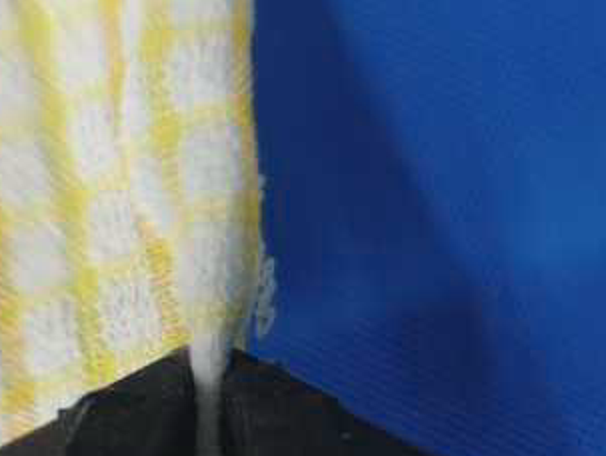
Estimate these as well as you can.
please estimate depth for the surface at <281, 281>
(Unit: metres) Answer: around 0.191 metres
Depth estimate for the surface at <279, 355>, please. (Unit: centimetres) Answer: around 19.1 centimetres
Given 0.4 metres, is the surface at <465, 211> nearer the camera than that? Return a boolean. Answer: true
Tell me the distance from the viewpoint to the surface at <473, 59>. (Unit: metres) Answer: around 0.191 metres
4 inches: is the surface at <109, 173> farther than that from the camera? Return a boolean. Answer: true
